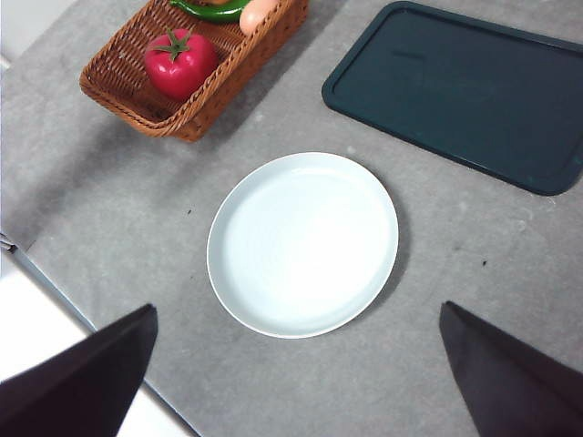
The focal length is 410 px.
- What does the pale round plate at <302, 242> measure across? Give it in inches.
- Roughly 7.3 in.
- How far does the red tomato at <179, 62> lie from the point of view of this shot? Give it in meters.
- Roughly 0.460 m from the viewpoint.
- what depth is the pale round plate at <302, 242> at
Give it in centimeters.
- 39.7 cm or so.
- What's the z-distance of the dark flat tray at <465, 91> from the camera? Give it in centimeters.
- Looks like 41.6 cm.
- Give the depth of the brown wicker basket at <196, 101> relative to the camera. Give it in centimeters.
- It's roughly 43.6 cm from the lens.
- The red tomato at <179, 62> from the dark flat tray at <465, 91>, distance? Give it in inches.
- Roughly 12.1 in.
